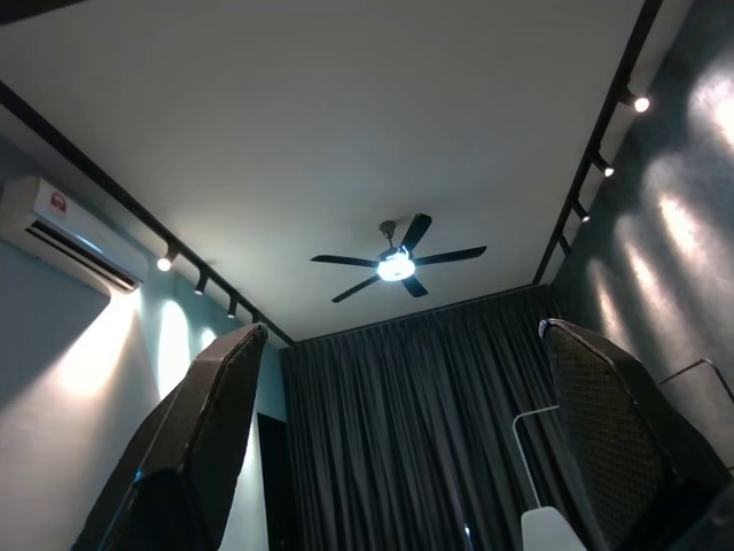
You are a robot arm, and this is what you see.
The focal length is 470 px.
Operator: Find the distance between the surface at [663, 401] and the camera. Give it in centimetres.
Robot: It's 7.7 cm away.
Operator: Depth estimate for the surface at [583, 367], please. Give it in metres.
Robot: Close to 0.093 m.
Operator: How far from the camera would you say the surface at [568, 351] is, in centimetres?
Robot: I'd estimate 10.0 cm.
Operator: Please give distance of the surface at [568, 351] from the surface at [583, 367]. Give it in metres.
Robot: It comes to 0.007 m.
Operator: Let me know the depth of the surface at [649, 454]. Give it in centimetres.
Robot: I'd say 7.0 cm.
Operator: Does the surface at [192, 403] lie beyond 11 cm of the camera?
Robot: no
